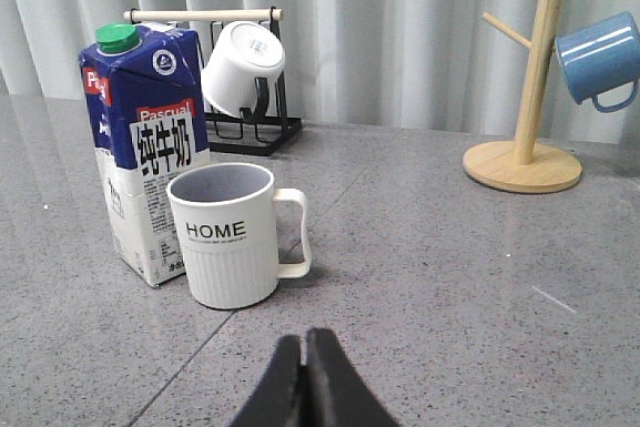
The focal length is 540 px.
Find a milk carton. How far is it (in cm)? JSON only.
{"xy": [139, 69], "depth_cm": 39.8}
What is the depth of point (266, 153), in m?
0.737
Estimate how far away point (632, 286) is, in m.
0.438
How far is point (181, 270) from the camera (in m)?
0.483
